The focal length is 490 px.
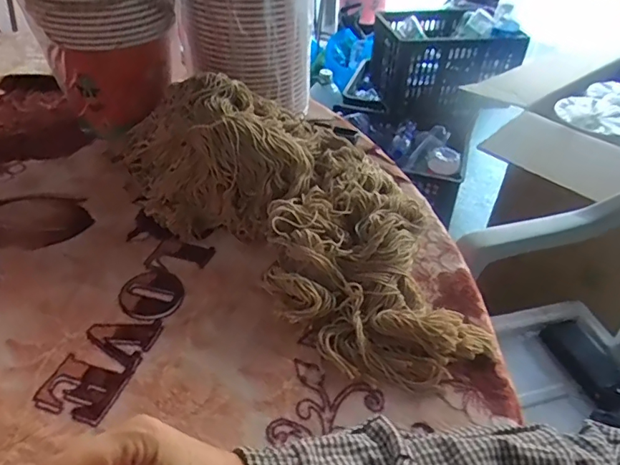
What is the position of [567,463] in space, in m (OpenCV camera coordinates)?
(0.149, 0.134, 0.285)

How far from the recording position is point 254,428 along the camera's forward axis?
370 mm

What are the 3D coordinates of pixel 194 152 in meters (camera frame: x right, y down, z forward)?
(-0.120, -0.084, 0.512)

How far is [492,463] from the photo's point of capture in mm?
285

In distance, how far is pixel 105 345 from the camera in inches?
16.64

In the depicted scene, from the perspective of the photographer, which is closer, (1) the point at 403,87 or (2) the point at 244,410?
(2) the point at 244,410

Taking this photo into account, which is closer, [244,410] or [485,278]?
[244,410]

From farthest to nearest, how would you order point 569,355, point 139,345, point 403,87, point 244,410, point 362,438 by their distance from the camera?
point 403,87
point 569,355
point 139,345
point 244,410
point 362,438

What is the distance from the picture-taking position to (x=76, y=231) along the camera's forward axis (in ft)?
1.728

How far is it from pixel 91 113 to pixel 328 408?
492mm

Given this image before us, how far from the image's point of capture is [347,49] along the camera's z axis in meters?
1.989

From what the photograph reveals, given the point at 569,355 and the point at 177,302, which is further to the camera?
the point at 569,355

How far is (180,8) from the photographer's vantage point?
2.010ft

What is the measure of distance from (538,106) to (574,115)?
0.098 metres

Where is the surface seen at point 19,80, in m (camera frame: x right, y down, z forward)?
(-0.448, -0.235, 0.761)

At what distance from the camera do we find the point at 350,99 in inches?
68.32

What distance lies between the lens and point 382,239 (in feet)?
1.515

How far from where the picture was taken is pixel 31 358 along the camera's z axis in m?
0.411

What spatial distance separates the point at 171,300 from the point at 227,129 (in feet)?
0.586

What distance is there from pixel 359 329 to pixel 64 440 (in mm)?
240

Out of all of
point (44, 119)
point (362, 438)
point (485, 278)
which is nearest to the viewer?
point (362, 438)

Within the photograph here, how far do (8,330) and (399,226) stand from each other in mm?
365

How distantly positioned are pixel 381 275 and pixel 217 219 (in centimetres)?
18.6
